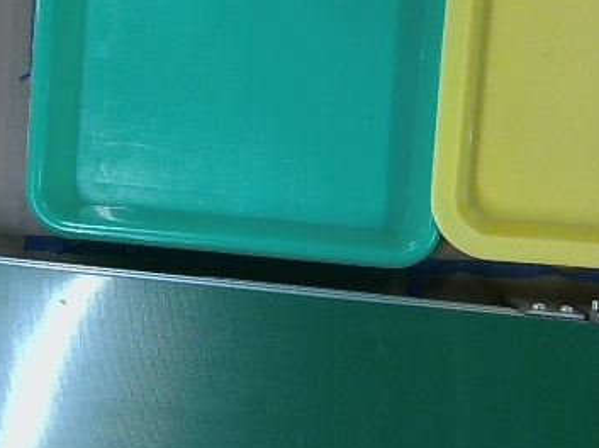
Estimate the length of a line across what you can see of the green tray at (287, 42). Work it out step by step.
Physical span ~ 24.0 cm
Edge pixels: (36, 29), (438, 50)
Span in the image = sqrt((438 - 36)**2 + (50 - 29)**2) = 403 px
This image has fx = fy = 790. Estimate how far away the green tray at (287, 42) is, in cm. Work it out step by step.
Depth = focal length * physical span / span in the image = 790 * 24.0 / 403 = 47.0 cm
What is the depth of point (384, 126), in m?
0.48
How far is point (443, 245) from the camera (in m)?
0.49
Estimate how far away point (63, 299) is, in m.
0.43
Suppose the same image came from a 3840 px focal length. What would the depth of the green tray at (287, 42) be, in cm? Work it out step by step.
Depth = focal length * physical span / span in the image = 3840 * 24.0 / 403 = 228.7 cm
